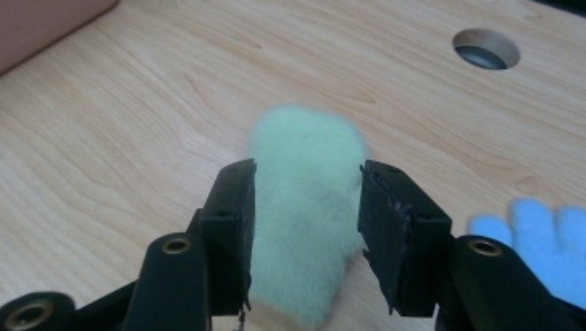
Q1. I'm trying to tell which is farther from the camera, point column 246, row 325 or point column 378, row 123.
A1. point column 378, row 123

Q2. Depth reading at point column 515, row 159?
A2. 22.3cm

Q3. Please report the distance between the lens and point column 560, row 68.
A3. 27.0cm

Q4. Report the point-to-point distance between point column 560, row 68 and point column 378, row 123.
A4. 15.2cm

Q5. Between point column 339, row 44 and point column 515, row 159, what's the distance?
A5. 14.7cm

